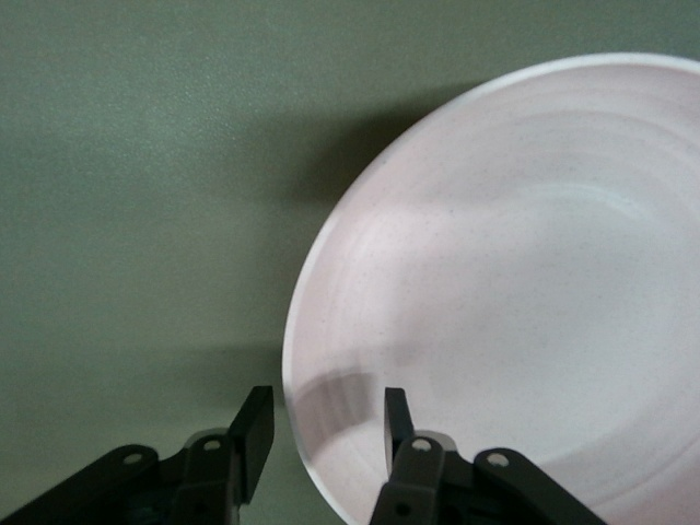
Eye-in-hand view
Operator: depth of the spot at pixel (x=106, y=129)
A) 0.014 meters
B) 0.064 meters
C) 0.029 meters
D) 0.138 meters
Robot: D
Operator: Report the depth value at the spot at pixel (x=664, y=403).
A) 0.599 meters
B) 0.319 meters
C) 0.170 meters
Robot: C
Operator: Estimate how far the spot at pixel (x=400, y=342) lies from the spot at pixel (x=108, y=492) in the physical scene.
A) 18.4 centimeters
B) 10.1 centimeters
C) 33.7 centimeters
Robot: B
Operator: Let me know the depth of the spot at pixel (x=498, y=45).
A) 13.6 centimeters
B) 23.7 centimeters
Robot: A
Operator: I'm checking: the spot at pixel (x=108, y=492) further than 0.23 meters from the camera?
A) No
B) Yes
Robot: A
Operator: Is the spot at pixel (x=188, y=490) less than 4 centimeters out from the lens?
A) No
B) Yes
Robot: A
